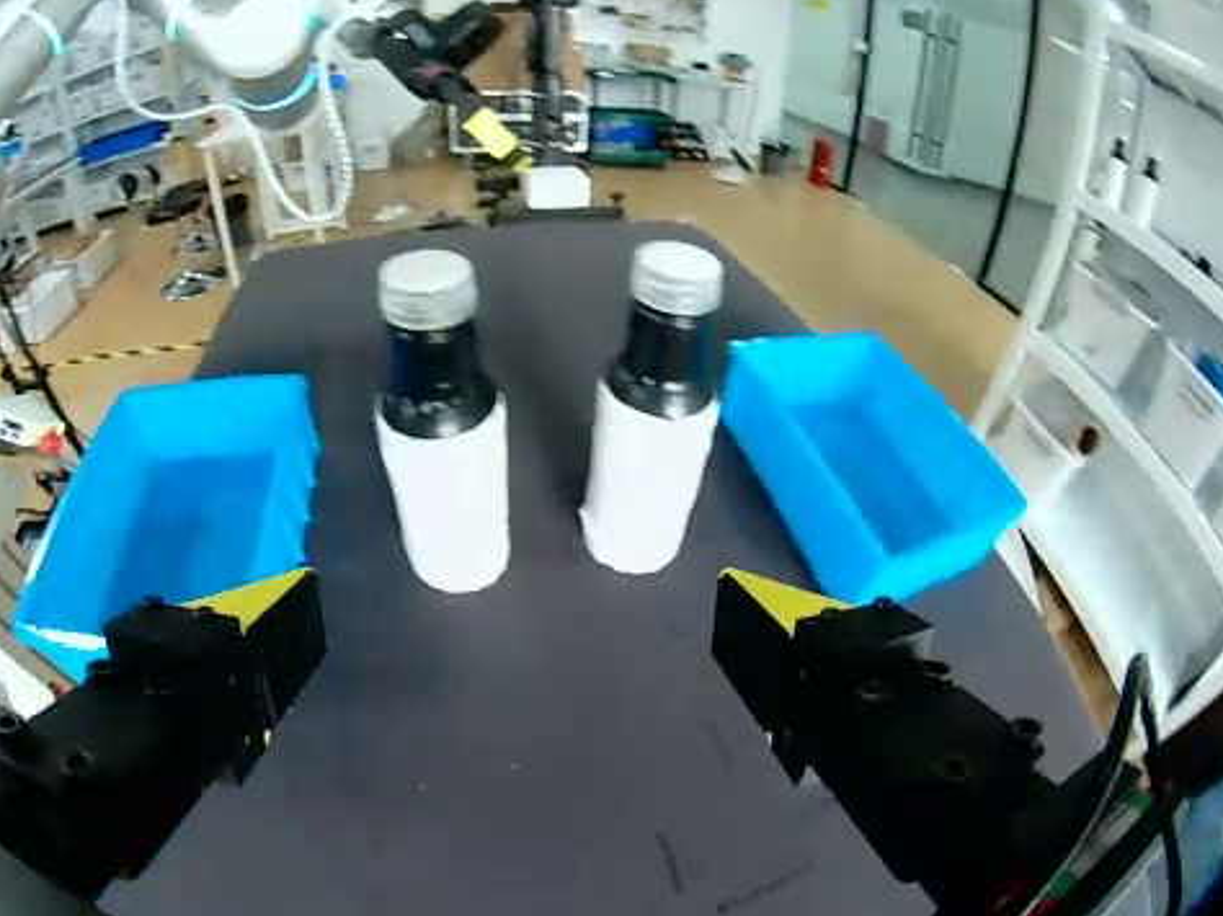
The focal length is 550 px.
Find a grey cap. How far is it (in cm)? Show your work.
Pixel: (427, 287)
Edge pixels: (380, 290), (476, 290)
Apparent size = 476 - 380 = 96 px
Physical size ≈ 3.9 cm
Distance from the camera = focal length · physical size / apparent size = 550 · 3.9 / 96 = 22.3 cm
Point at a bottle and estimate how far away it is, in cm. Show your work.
Pixel: (445, 445)
Edge pixels: (378, 425), (504, 418)
Apparent size = √((504 - 378)² + (425 - 418)²) = 126 px
Physical size ≈ 5.9 cm
Distance from the camera = focal length · physical size / apparent size = 550 · 5.9 / 126 = 25.8 cm
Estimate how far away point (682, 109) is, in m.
4.097
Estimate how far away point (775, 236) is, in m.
2.876
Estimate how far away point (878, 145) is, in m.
3.314
